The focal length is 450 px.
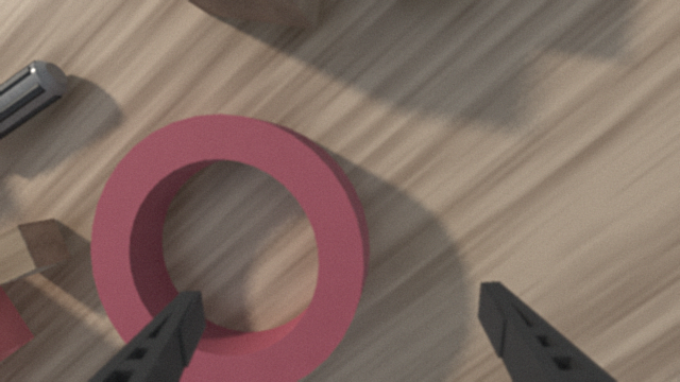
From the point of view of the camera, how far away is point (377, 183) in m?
0.184

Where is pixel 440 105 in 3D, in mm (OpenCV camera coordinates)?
(39, -33, 177)

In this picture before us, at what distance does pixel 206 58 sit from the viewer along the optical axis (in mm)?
191

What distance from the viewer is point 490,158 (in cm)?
17.6

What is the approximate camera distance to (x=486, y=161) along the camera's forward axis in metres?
0.177

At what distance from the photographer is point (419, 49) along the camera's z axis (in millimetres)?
177

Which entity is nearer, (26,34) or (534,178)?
(534,178)

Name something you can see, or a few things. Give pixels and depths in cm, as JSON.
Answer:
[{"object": "cube", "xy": [31, 249], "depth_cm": 19.1}]

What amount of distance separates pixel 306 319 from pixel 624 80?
0.481 feet

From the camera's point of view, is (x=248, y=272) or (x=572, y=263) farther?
(x=248, y=272)

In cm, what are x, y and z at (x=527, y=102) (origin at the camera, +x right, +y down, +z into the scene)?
(7.1, -3.4, 17.2)

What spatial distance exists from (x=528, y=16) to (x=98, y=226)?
184mm

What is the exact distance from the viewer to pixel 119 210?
17.7cm

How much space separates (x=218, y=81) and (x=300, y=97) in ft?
0.118

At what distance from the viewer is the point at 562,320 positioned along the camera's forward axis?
0.177m

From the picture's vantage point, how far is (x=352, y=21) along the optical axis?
18.0 centimetres

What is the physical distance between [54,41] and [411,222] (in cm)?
17.6
